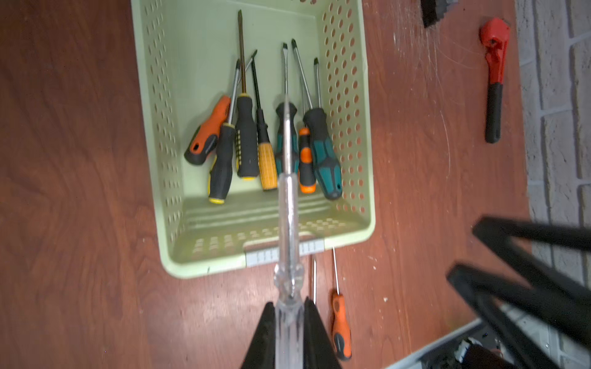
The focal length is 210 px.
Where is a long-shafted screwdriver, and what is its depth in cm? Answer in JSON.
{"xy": [327, 165], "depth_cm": 24.6}
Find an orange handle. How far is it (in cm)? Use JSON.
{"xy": [204, 141], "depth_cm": 22.8}
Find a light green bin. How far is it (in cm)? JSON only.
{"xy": [212, 239], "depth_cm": 21.7}
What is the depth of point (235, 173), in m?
0.262
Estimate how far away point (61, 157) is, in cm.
21.0
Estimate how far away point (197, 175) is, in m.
0.248
